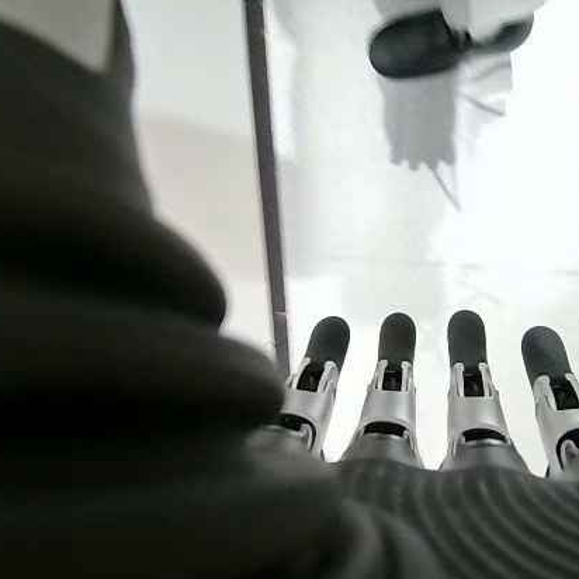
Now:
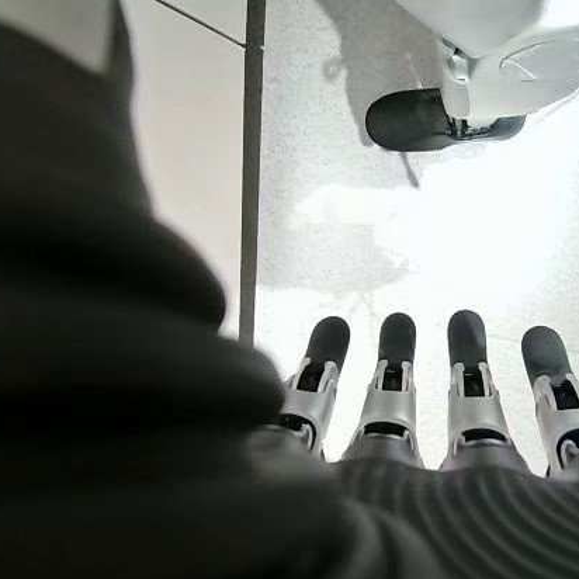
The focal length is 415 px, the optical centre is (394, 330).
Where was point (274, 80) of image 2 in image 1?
[277, 33]
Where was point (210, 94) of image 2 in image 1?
[207, 37]
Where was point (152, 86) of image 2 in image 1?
[146, 22]
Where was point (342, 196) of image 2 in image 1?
[355, 141]
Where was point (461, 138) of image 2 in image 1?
[467, 53]
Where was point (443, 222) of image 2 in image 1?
[460, 153]
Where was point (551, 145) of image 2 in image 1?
[567, 48]
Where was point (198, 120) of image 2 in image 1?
[198, 61]
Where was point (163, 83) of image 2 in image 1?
[158, 20]
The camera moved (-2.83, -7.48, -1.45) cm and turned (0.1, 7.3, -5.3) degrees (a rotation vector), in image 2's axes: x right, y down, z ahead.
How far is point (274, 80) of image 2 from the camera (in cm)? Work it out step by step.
Match in image 1: (277, 33)
Lens distortion: small
With the camera's turn undone = (277, 33) rotated by (-0.1, -7.3, 5.3) degrees = (247, 9)
Parallax in y = 9 - 80 = -71 px
Pixels from centre = 9 - 330 = -321 px
Depth = (focal length * move down - pixels from centre * move ahead) / parallax = (415 * (-7.48) - (-321) * (-1.45)) / (-71) = (-3104.2 - 465.45) / (-71) = -3569.65 / (-71) = 50.3 cm
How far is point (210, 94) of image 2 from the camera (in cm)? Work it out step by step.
Match in image 1: (207, 37)
Lens distortion: small
With the camera's turn undone = (207, 37) rotated by (-0.1, -7.3, 5.3) degrees = (170, 0)
Parallax in y = 0 - 94 = -94 px
Pixels from centre = 0 - 330 = -330 px
Depth = (focal length * move down - pixels from centre * move ahead) / parallax = (415 * (-7.48) - (-330) * (-1.45)) / (-94) = (-3104.2 - 478.5) / (-94) = -3582.7 / (-94) = 38.1 cm
